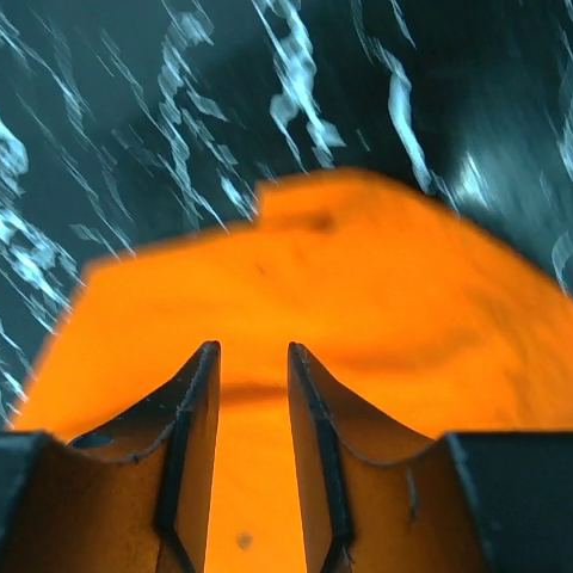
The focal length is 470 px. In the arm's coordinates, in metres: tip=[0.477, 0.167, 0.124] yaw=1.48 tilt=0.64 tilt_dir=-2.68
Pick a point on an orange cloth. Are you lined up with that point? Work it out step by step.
Orange cloth: pixel (421, 310)
Spot straight below the gripper: (329, 264)
Error right in the picture ≈ 0.048 m
Error up in the picture ≈ -0.021 m
Picture right, in the arm's axes = (cos(yaw), sin(yaw)) = (cos(1.48), sin(1.48)) = (0.091, 0.996)
Picture up, in the arm's axes = (-sin(yaw), cos(yaw)) = (-0.996, 0.091)
Move = error right × picture right + error up × picture up = 0.048 × (0.091, 0.996) + (-0.021) × (-0.996, 0.091) = (0.025, 0.046) m
Target = tip + move = (0.477, 0.167) + (0.025, 0.046) = (0.502, 0.213) m
Distance to move = √(0.025² + 0.046²) = 0.052 m
Lined up (within 0.02 m)? 0.052 ≥ 0.02, so no
